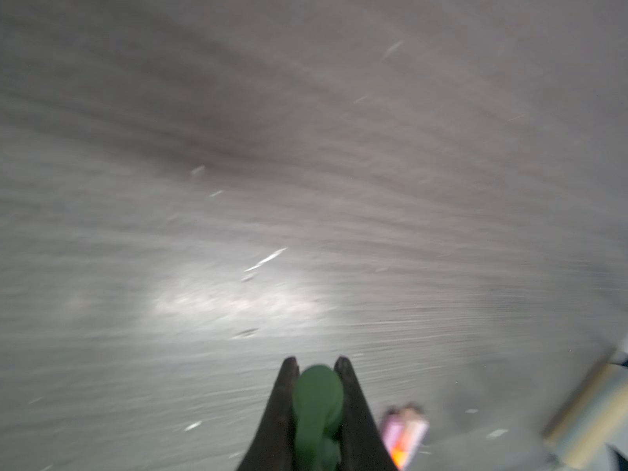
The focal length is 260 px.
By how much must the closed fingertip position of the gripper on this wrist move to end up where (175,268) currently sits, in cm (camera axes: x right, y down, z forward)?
(-7.0, -3.2, 3.9)

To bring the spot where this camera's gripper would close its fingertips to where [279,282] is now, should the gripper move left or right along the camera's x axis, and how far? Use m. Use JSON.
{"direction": "left", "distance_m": 0.020}

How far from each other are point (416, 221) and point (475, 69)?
3.70 inches

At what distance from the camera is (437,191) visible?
182mm

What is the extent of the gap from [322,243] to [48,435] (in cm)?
17.4

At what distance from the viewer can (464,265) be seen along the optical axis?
0.222 metres

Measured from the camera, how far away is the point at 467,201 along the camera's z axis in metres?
0.196

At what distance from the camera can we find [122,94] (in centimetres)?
10.2

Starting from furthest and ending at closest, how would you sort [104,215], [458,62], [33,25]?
1. [458,62]
2. [104,215]
3. [33,25]

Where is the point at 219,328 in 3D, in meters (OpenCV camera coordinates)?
(-0.055, 0.051, 0.156)

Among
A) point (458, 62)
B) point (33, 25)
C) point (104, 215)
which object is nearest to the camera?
point (33, 25)

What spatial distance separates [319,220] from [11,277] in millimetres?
140

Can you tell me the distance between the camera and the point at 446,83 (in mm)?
154

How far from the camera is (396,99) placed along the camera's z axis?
0.479 ft

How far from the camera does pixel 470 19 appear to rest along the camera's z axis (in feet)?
0.476

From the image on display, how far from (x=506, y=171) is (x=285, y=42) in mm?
186

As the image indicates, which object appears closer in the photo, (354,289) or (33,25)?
(33,25)

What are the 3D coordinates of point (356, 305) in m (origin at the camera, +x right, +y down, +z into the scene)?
(0.031, 0.047, 0.192)

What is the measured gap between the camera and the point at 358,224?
16.7 cm

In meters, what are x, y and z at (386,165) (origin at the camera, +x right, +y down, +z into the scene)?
(0.044, -0.040, 0.159)

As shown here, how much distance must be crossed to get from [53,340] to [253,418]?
5.06 inches

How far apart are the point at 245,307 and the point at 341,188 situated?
0.284ft

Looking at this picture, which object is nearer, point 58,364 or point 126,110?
point 126,110

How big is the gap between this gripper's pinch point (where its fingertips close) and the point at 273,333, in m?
0.081

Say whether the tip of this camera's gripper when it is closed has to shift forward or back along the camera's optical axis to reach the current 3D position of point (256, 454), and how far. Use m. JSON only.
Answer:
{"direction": "back", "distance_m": 0.038}

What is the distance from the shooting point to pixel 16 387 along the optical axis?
0.419 ft

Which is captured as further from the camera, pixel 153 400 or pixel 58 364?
pixel 153 400
